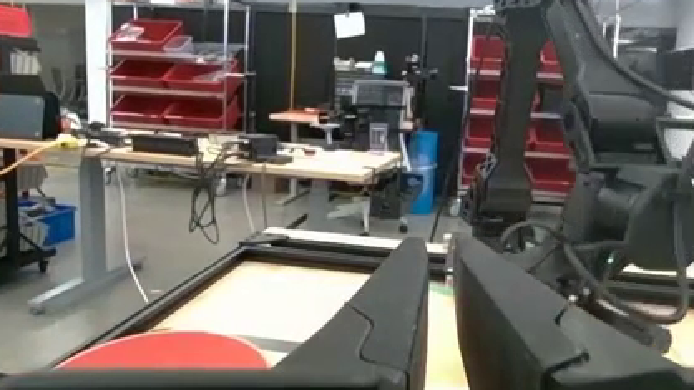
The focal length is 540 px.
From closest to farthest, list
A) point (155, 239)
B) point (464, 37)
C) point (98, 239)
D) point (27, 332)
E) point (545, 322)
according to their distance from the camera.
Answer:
point (545, 322), point (27, 332), point (98, 239), point (155, 239), point (464, 37)

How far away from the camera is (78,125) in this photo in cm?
270.1

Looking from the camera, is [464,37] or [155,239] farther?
[464,37]

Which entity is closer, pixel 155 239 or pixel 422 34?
pixel 155 239

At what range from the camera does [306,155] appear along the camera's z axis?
2.400 metres

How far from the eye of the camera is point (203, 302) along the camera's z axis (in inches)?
26.87

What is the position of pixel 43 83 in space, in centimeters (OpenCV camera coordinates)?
(-134.2, -49.9, 248.7)

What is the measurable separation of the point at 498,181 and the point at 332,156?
5.693ft

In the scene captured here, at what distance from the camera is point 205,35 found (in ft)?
17.113

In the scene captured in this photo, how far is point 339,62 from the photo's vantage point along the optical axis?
16.246 ft

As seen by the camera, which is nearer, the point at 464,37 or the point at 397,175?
the point at 397,175

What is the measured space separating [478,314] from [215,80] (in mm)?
5184

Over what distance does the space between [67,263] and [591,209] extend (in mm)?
3343

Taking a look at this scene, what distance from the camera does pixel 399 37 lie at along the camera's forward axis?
188.83 inches

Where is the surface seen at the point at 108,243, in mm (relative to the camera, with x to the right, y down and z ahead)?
(-1358, 272, 3223)

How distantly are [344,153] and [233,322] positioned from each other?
1901 mm

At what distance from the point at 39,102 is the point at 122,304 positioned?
103.2 centimetres

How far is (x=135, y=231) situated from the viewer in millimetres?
3768

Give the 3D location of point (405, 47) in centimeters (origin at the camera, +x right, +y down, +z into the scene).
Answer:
(53.8, -133.5, 477.8)

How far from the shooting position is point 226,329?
61.2 centimetres

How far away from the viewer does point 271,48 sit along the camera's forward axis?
515.2cm

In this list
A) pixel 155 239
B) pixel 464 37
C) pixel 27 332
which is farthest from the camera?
pixel 464 37

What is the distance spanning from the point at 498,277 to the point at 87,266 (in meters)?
3.138
